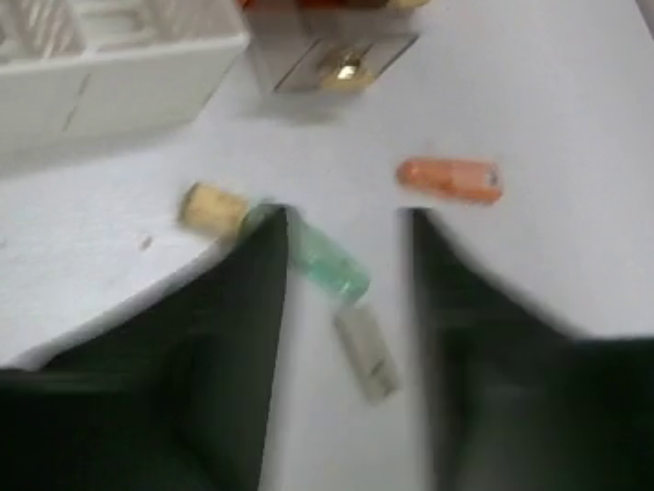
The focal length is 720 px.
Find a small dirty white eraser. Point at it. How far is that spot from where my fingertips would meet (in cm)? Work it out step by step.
Where the fingertips would meet: pixel (344, 221), depth ≈ 14.9 cm
Small dirty white eraser: pixel (357, 326), depth ≈ 42.8 cm
Ahead = object depth − fingertip depth = 42.8 − 14.9 = 27.9 cm
Right of the fingertips ≈ -0.3 cm
Down from the fingertips ≈ 9.3 cm
Distance = √(ahead² + right² + down²) = √(27.9² + (-0.3)² + 9.3²) = 29.4 cm
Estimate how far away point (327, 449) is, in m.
0.394
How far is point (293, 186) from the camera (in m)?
0.453
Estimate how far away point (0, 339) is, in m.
0.333
